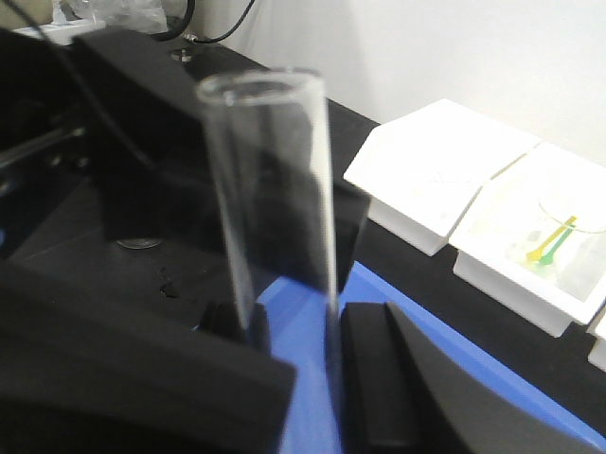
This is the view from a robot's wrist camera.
Question: Am I right that the spot at pixel column 232, row 191 is closer to the camera than the spot at pixel column 164, row 133, or not?
Answer: yes

Question: Distance to the spot at pixel column 582, row 334 exceeds distance to the spot at pixel column 357, row 412 by how much (inches)?
Answer: 17.2

Question: At what distance from the camera does the spot at pixel column 80, row 248 appear (inches)?
Answer: 20.6

Question: Please verify whether the lens is less than 41 inches from the spot at pixel column 474, row 131.
Answer: yes

Question: How long would a straight line from the spot at pixel column 249, row 365 to the spot at pixel column 357, row 412 be (inches)?
Answer: 1.2

Question: Give me the direct distance from the spot at pixel column 582, row 334 to the spot at pixel column 80, row 248. I need it in inches.
Answer: 22.1

